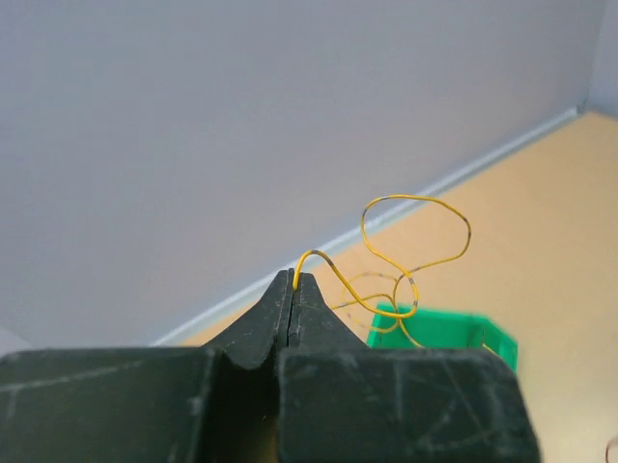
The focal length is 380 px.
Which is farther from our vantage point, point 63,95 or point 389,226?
point 389,226

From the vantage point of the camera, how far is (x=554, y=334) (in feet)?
1.652

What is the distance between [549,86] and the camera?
2.476 ft

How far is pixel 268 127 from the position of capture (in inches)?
22.59

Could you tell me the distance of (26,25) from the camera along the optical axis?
0.399m

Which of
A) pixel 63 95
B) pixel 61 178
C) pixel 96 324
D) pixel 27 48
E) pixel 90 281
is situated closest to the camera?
pixel 27 48

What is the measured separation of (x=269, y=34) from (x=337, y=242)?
39.4cm

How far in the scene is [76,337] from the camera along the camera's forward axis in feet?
2.143

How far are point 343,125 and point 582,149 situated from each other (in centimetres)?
48.5

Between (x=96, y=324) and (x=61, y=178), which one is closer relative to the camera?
(x=61, y=178)

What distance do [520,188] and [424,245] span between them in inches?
8.60

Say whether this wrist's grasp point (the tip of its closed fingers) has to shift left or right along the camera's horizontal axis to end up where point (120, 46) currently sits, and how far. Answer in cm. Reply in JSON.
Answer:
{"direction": "left", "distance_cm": 22.1}

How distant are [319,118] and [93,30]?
316 mm

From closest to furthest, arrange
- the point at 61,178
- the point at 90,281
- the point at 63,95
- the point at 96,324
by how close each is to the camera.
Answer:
1. the point at 63,95
2. the point at 61,178
3. the point at 90,281
4. the point at 96,324

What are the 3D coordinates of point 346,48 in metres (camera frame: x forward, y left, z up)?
(0.551, -0.050, 0.277)

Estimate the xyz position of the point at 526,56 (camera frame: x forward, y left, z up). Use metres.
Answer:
(0.689, -0.396, 0.333)

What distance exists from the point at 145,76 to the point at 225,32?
0.116 metres

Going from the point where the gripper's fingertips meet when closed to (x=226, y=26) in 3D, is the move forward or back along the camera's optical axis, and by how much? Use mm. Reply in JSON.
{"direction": "forward", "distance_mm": 326}

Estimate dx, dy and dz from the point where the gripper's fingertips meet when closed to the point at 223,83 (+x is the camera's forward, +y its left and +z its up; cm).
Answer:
(36.3, 11.4, 22.6)

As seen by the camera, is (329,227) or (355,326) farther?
(329,227)

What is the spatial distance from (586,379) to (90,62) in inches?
27.80

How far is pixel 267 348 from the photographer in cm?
7.6

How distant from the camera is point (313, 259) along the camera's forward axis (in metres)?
0.743

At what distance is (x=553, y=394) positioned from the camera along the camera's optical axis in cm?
45.6

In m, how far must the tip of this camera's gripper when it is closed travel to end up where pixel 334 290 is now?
0.531

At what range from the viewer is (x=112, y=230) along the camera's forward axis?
568mm

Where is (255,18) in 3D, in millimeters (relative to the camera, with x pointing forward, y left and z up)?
(484, 73, 282)
